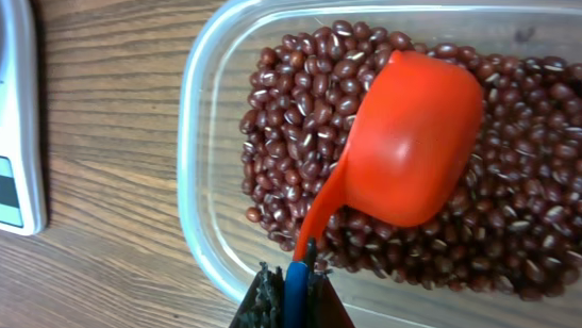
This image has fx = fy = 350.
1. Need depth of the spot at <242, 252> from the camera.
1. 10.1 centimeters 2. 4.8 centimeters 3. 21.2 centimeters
3
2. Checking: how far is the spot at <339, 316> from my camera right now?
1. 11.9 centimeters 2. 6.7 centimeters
2
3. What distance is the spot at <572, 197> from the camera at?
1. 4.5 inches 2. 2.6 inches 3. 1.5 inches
1
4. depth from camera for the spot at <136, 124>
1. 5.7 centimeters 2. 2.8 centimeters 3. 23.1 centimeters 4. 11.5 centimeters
3
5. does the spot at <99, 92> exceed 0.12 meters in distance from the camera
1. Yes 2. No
1
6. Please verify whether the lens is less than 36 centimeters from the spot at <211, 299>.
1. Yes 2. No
1
